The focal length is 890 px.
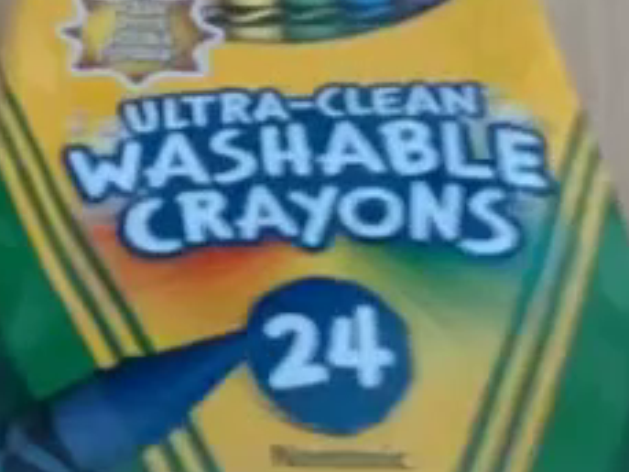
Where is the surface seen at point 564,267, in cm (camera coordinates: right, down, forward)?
(2.4, 0.3, 9.5)

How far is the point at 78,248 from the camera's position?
87 millimetres

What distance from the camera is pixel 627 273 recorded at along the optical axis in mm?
96

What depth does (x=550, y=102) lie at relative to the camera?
10.9 cm

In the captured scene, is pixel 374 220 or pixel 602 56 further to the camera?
pixel 602 56

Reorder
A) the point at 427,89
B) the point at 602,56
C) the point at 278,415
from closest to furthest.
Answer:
the point at 278,415
the point at 427,89
the point at 602,56

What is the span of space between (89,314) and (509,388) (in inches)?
1.55

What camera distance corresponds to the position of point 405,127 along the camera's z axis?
0.103 meters

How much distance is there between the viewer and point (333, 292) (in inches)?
3.49

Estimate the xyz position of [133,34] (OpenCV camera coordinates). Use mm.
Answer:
(-22, -25, 107)

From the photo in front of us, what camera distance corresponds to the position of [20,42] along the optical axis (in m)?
0.103

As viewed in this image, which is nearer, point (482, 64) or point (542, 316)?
point (542, 316)

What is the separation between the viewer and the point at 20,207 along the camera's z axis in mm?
89

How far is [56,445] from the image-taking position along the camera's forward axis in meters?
0.076

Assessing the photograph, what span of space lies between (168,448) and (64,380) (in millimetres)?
12

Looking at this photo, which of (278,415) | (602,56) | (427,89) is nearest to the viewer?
(278,415)

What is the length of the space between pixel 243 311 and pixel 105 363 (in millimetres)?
14

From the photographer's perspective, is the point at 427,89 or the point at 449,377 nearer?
the point at 449,377

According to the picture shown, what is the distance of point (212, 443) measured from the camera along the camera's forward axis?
0.256 feet

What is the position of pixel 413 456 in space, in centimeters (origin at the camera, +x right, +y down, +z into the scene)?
(0.8, 1.9, 8.0)
